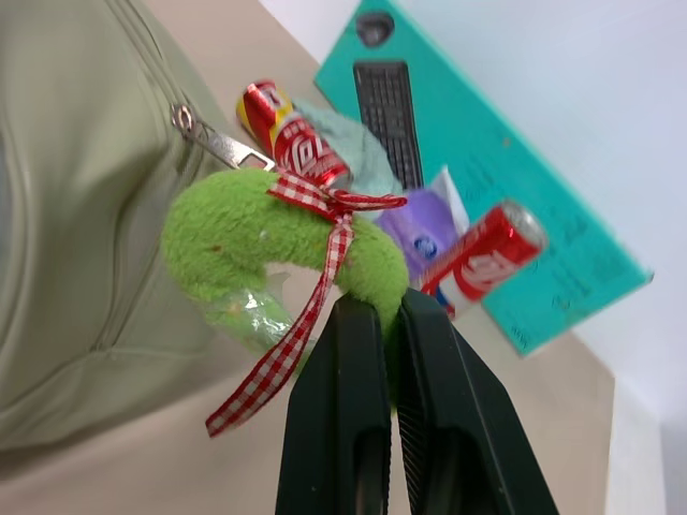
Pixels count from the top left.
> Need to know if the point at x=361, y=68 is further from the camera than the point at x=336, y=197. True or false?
True.
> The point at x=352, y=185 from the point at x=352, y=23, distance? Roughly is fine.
Roughly 0.27 m.
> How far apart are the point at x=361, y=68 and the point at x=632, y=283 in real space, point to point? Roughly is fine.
Roughly 0.42 m.
